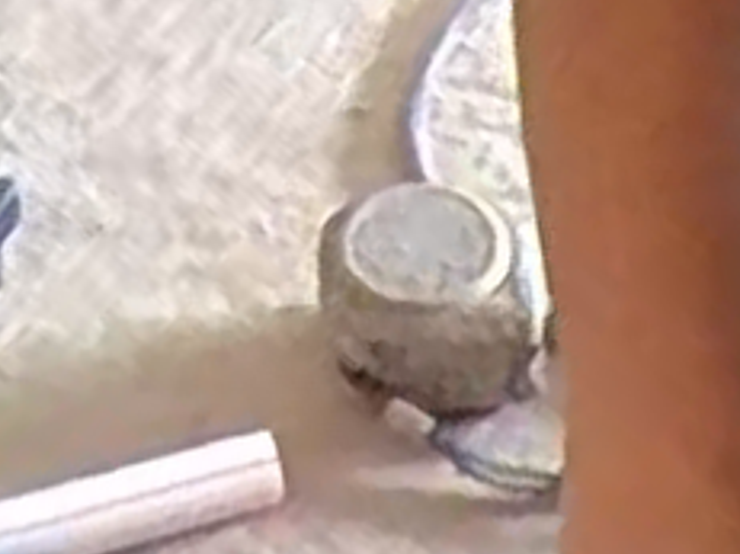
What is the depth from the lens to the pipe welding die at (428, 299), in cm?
59.9
